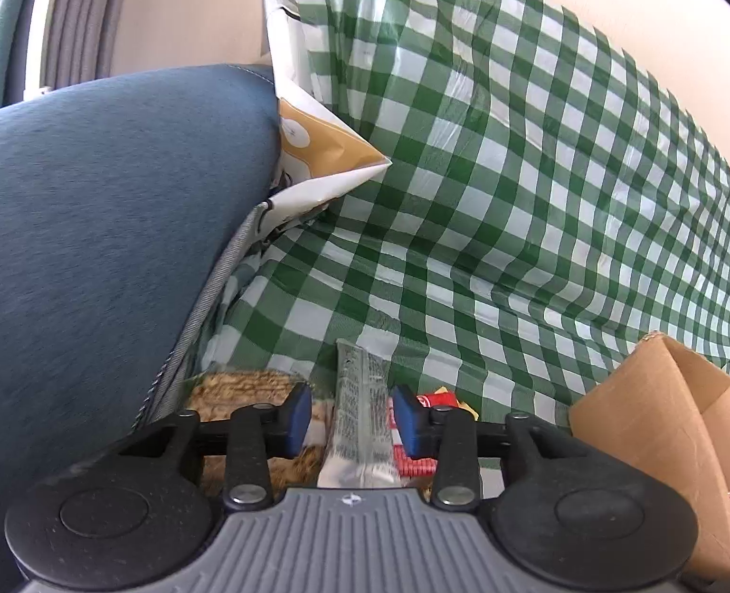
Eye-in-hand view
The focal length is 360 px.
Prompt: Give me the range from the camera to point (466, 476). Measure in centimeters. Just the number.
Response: 6.5

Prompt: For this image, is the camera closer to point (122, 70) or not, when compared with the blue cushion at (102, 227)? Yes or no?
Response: No.

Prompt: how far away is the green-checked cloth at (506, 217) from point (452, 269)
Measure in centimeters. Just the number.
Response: 9.9

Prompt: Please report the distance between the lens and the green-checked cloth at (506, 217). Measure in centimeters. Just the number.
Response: 37.3

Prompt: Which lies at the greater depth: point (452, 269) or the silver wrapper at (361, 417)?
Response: point (452, 269)

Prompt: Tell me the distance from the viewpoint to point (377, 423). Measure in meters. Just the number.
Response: 0.183

